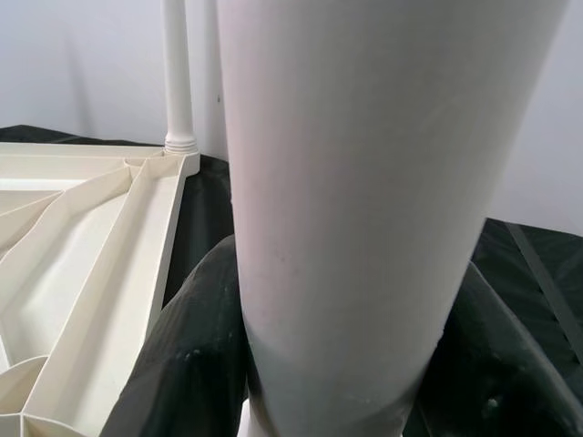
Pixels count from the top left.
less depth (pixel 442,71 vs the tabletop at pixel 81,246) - Pixel 442,71
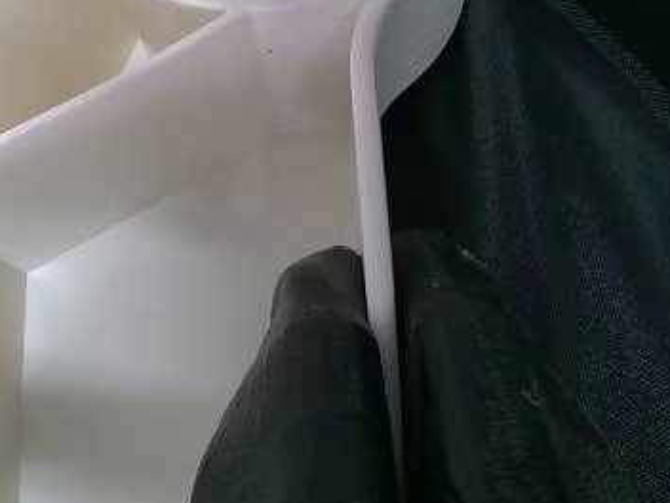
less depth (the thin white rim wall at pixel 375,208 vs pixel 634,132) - The thin white rim wall at pixel 375,208
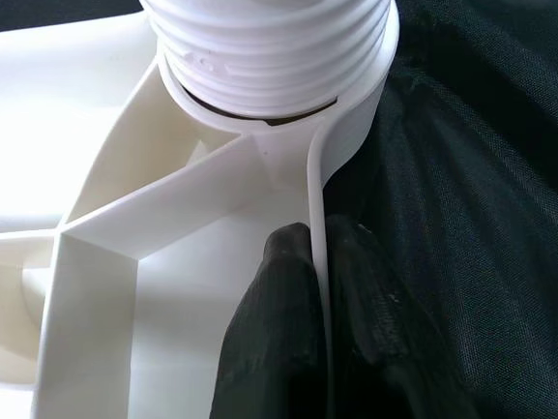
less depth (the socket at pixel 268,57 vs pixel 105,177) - The socket at pixel 268,57
